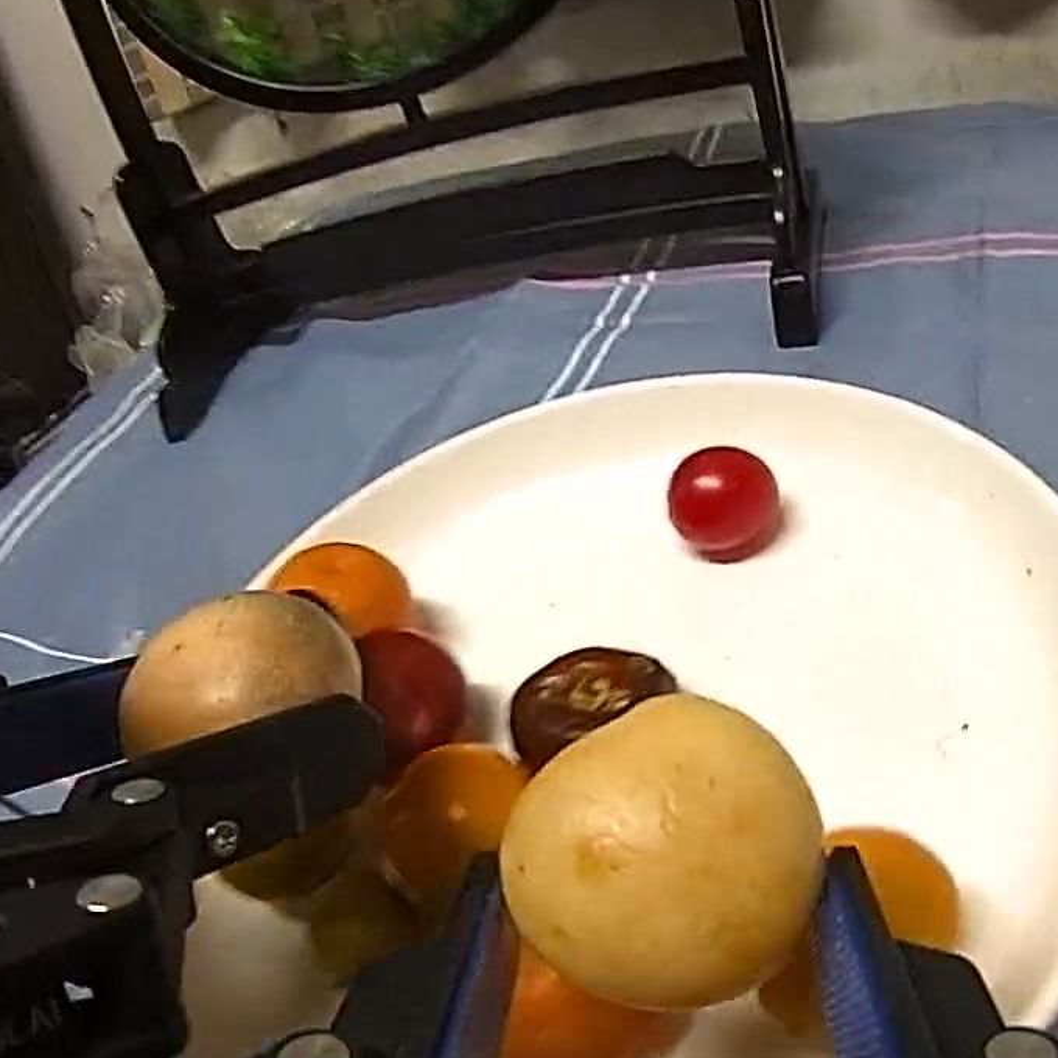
- the tan round fruit at pixel <663, 858> width: 4 centimeters.
- the tan round fruit at pixel <663, 858> camera depth: 10 centimeters.
